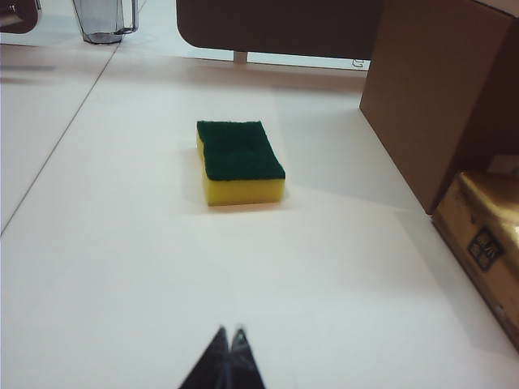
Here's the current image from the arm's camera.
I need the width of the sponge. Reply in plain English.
The width of the sponge is 70 millimeters.
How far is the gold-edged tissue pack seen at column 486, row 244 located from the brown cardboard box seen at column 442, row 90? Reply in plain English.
The gold-edged tissue pack and the brown cardboard box are 140 millimeters apart.
